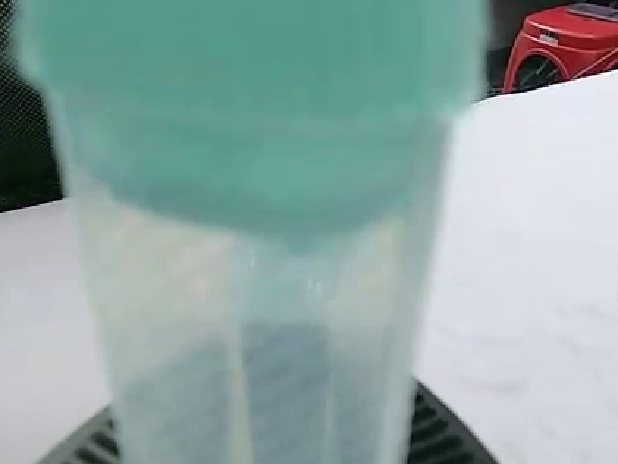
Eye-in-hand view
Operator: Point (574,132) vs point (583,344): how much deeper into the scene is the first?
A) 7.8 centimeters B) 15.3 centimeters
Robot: B
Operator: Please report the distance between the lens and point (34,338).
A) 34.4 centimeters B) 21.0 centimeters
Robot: A
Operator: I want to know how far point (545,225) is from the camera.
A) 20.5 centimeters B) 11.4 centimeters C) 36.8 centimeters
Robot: C
